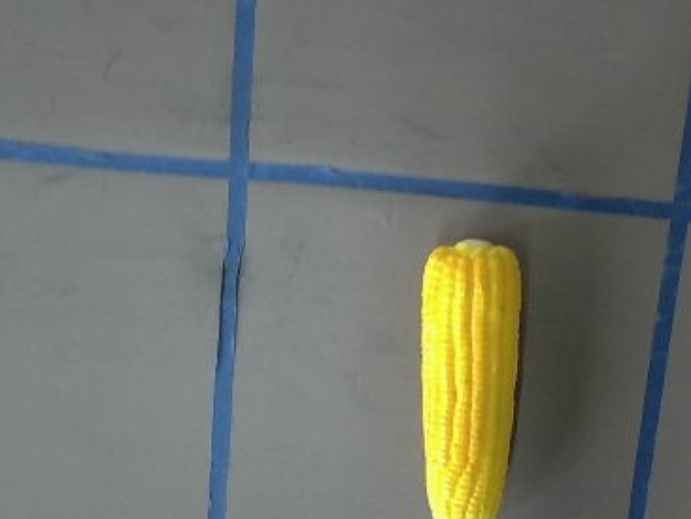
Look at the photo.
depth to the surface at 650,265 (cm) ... 46.5
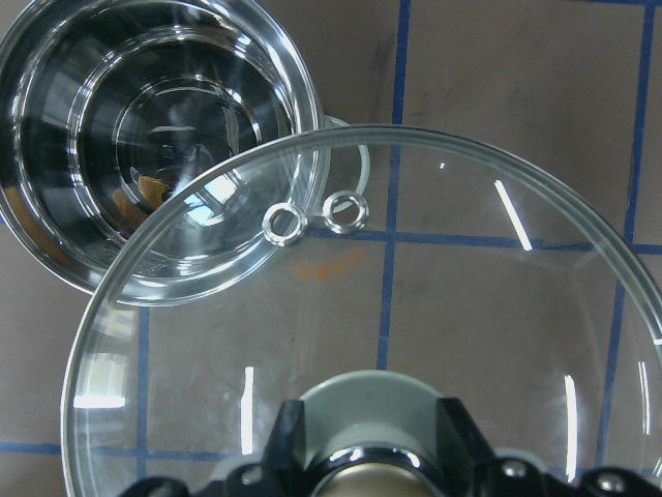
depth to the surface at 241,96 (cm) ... 42.2
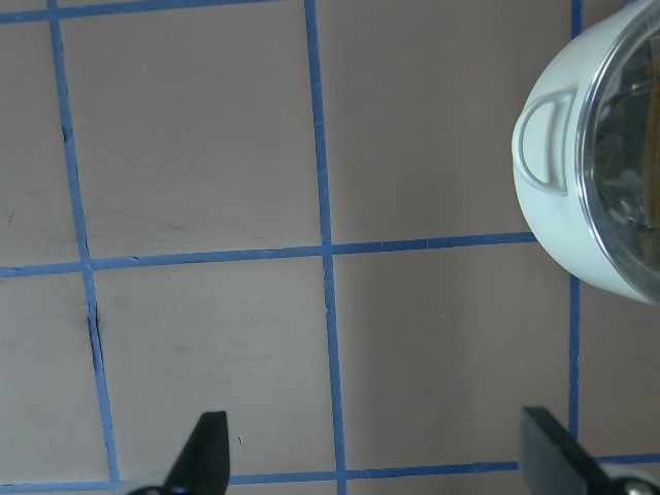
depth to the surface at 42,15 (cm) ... 44.3
